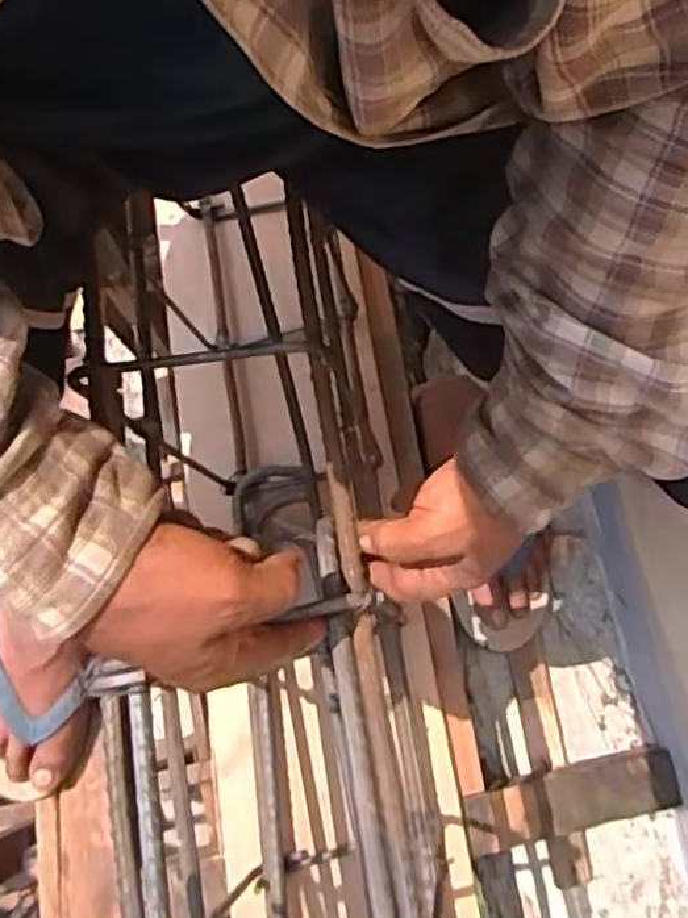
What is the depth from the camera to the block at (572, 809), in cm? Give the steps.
Edges: (466, 826), (676, 772)
True span across the view ≈ 18.8 cm
Span in pixels = sqrt((676 - 466)^2 + (826 - 772)^2) = 217 px
Focal length ≈ 830 px
Distance = focal length * true span / span in pixels = 830 * 18.8 / 217 = 71.9 cm
